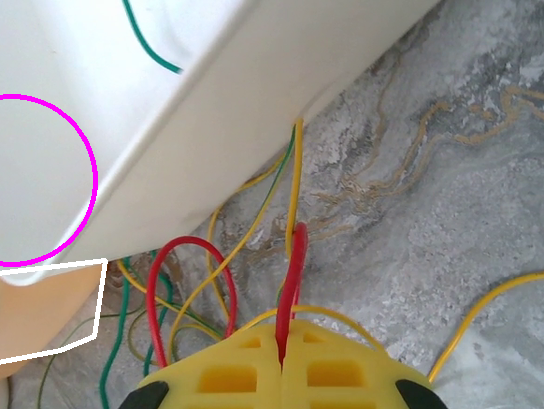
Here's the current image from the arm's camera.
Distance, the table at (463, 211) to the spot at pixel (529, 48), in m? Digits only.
0.051
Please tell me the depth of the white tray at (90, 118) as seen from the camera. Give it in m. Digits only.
0.231
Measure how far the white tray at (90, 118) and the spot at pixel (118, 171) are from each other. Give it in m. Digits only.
0.161
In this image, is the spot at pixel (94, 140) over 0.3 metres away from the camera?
Nope
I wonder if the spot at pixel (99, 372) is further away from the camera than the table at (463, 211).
Yep
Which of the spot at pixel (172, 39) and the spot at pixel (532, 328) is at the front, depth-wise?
spot at pixel (532, 328)
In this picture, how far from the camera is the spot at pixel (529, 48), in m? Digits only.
0.104
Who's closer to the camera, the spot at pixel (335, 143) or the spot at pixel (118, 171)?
spot at pixel (118, 171)
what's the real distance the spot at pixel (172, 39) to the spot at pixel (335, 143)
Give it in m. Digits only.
0.109
